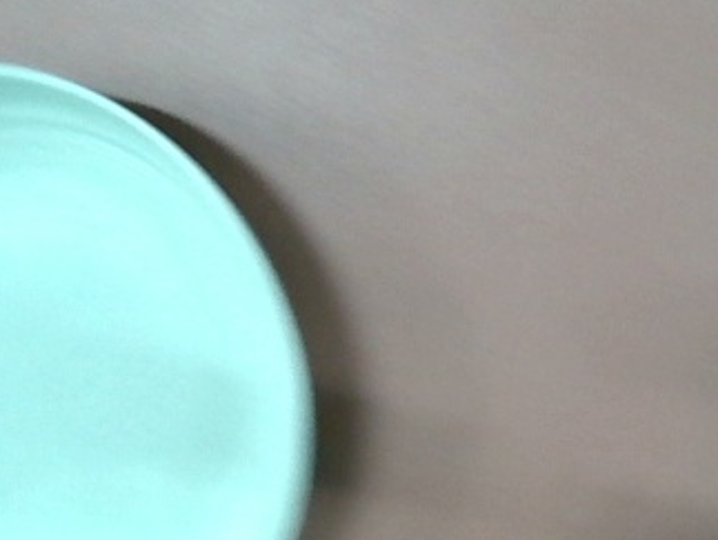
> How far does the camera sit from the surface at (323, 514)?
0.278 m
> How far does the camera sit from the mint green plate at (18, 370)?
0.306 m
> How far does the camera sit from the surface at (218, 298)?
0.278 m
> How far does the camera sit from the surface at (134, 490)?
0.294 m
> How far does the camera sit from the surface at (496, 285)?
0.254 m
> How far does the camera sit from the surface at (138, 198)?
0.283 m
